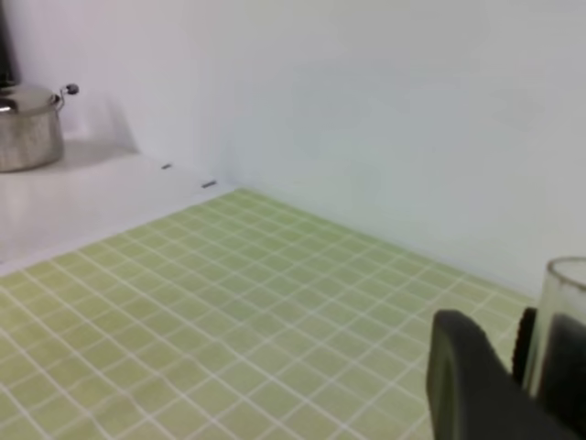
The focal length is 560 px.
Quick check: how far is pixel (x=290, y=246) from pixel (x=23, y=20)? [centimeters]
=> About 99.7 centimeters, straight-line.
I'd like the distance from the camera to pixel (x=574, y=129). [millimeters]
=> Estimated at 620 millimeters.
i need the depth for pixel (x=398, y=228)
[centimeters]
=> About 82.6 centimeters from the camera.
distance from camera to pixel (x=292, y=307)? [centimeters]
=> 68.3 centimeters.
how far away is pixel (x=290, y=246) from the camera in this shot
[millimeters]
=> Approximately 823 millimeters.
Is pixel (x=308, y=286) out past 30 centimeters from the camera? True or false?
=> true
